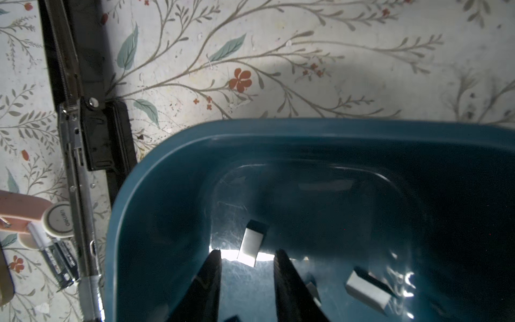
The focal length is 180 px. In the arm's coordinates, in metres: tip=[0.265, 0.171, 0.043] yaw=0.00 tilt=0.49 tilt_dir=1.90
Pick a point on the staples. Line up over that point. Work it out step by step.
Staples: pixel (249, 241)
Going straight down, the gripper lands at: (253, 235)
Error right in the image ≈ -0.003 m
Error up in the image ≈ -0.004 m
Image right, in the arm's axes = (cos(yaw), sin(yaw)) = (cos(0.00), sin(0.00)) = (1.000, 0.000)
Image up, in the arm's axes = (-sin(yaw), cos(yaw)) = (0.000, 1.000)
Move = error right × image right + error up × image up = -0.003 × (1.000, 0.000) + (-0.004) × (0.000, 1.000) = (-0.003, -0.004) m
Target = tip + move = (0.265, 0.171) + (-0.003, -0.004) = (0.262, 0.167) m
Distance to move = √((-0.003)² + (-0.004)²) = 0.005 m
Already lined up (within 0.02 m)? 0.005 < 0.02, so yes
